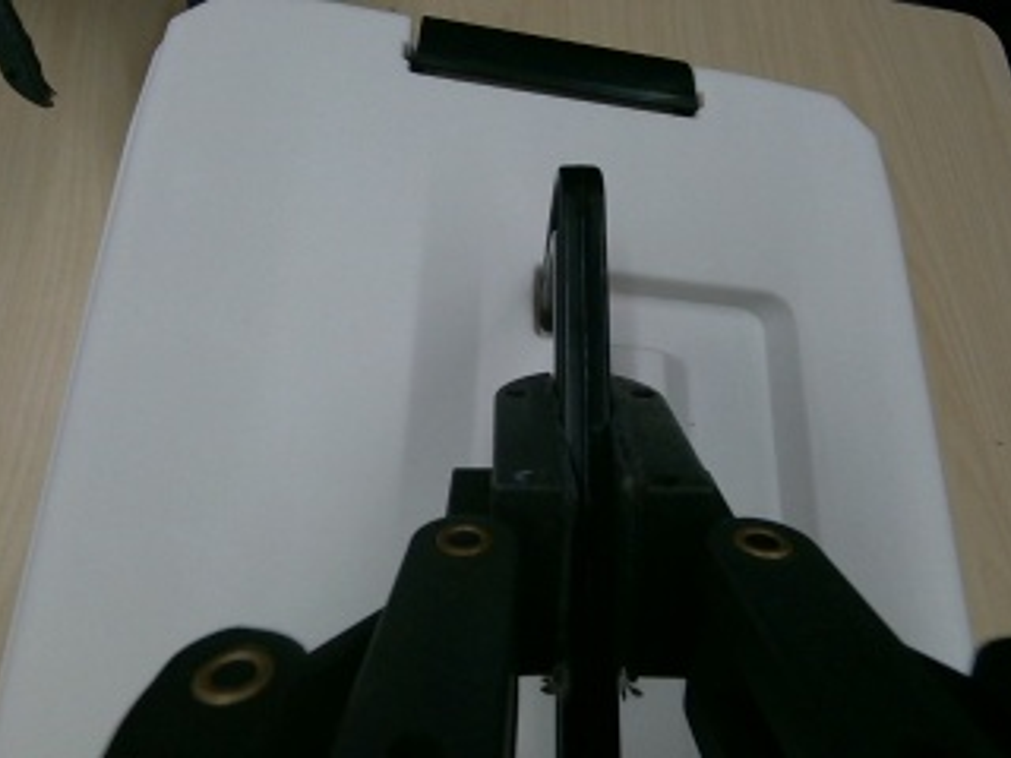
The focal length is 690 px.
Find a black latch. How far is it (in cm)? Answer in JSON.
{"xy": [554, 64], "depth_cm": 15.1}
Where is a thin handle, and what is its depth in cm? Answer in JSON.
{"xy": [579, 285], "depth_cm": 9.9}
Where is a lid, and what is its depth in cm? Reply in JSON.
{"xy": [276, 393], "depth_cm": 10.9}
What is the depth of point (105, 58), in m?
0.334
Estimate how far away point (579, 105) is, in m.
0.152
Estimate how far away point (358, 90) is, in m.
0.142
